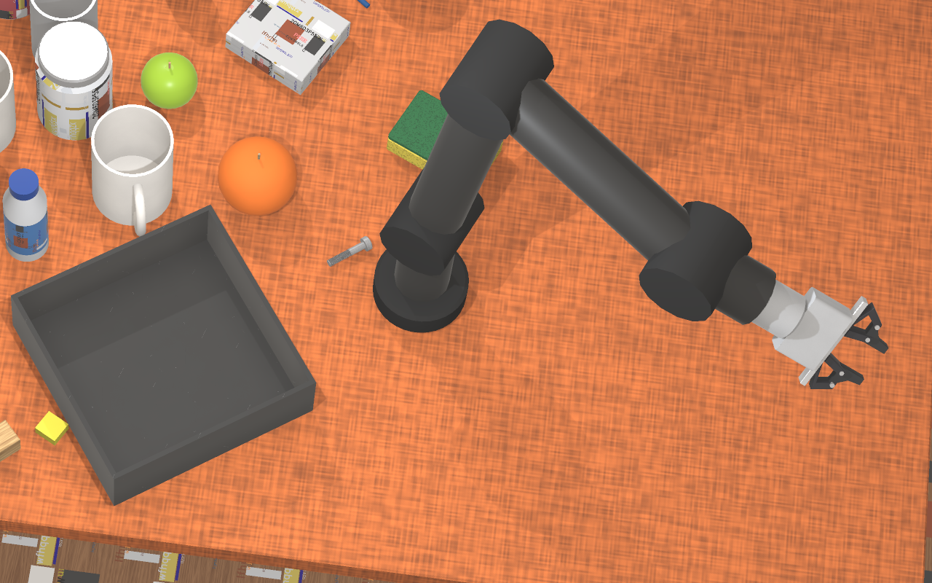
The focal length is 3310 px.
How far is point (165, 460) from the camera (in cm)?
329.6
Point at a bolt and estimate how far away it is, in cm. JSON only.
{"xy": [352, 251], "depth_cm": 346.7}
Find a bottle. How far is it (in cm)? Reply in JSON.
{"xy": [25, 216], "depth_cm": 335.2}
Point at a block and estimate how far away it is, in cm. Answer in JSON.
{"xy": [52, 428], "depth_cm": 334.7}
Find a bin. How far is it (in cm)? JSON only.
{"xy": [162, 354], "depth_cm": 340.4}
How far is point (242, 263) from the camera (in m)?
3.384
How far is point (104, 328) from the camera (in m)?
3.411
